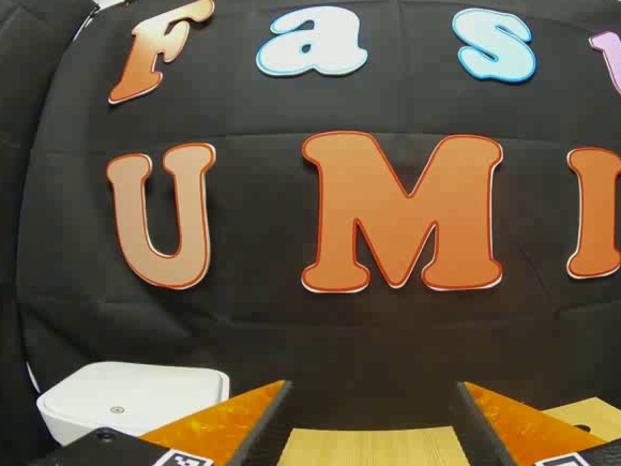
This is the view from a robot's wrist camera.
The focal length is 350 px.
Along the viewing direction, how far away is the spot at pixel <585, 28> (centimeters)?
53.2

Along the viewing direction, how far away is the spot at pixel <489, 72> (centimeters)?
59.5

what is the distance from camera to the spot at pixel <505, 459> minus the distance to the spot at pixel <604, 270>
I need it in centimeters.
-46.1

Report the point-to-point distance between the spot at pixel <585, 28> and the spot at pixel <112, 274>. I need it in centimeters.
143.0

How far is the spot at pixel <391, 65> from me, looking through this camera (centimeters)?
63.8

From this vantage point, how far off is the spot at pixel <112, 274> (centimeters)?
74.2

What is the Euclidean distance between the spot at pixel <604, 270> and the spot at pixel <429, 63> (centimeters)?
64.8

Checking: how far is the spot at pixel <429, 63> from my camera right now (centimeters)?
62.2

